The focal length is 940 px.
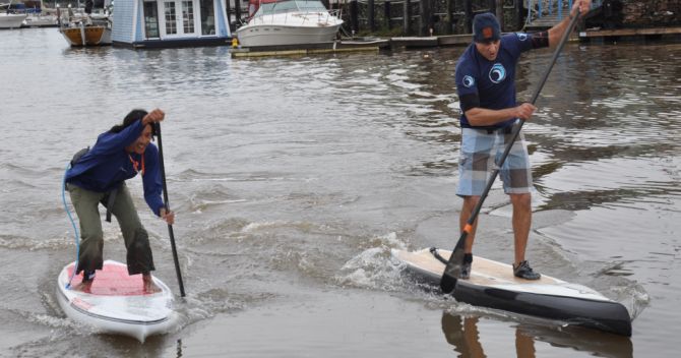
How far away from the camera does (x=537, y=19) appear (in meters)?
35.0

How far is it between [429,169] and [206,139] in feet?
16.8

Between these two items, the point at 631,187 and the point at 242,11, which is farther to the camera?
the point at 242,11

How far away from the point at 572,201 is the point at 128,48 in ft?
123

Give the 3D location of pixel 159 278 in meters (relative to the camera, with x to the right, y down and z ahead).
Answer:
(-1.62, 0.88, 8.37)

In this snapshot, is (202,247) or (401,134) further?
(401,134)

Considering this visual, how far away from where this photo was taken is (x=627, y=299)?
7.03 m

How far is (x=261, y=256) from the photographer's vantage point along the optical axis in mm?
8773

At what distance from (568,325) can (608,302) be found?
36 cm

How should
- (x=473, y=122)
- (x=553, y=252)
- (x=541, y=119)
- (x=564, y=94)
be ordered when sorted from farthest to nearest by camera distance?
(x=564, y=94) → (x=541, y=119) → (x=553, y=252) → (x=473, y=122)

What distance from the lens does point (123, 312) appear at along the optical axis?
21.8 ft

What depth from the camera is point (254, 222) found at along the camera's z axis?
1018cm

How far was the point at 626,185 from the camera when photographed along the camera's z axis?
36.0 ft

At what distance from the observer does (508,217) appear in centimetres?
1005

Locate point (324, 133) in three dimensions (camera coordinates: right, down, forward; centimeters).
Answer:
(-27, -78, 1612)

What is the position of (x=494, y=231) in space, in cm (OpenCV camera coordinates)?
(156, 53, 950)

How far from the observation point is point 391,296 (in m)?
7.40

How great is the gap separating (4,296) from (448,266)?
12.2ft

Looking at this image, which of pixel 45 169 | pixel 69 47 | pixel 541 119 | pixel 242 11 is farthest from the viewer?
pixel 242 11

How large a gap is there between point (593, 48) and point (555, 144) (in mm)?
18218

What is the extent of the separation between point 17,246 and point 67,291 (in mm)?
2610

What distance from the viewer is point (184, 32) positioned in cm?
4381

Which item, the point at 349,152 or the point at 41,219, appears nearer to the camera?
the point at 41,219
